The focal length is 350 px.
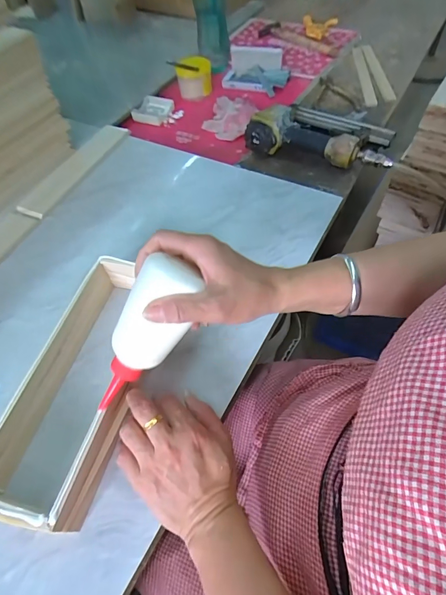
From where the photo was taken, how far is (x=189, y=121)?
2.465ft

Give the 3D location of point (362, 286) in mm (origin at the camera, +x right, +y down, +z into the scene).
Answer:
(131, -10, 323)

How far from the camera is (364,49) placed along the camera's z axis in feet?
2.926

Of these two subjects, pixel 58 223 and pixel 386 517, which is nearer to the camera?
pixel 386 517

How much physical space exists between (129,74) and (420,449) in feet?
3.814

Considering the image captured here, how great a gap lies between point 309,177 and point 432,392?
517 millimetres

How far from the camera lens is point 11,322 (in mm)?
465

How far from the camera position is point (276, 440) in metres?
0.394

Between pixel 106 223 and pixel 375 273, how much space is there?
1.406 ft

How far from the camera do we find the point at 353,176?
59.7 cm

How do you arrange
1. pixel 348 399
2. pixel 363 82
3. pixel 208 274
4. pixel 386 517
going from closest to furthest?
1. pixel 386 517
2. pixel 208 274
3. pixel 348 399
4. pixel 363 82

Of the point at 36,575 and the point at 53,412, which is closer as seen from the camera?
the point at 36,575

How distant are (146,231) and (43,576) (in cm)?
43.3

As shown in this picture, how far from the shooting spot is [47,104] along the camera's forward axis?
59.5 cm

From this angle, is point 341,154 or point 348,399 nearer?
point 348,399

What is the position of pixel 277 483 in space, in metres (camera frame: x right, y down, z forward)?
(0.057, 0.195, 0.361)

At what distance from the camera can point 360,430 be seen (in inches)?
8.25

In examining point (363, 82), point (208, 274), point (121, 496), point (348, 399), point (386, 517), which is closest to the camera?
point (386, 517)

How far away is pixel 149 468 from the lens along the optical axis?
1.026 ft

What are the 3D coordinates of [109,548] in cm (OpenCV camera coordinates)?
(-10.5, 23.2, 31.9)

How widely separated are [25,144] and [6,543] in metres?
0.603

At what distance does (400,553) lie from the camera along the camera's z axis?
149mm

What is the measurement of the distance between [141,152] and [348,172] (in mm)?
385
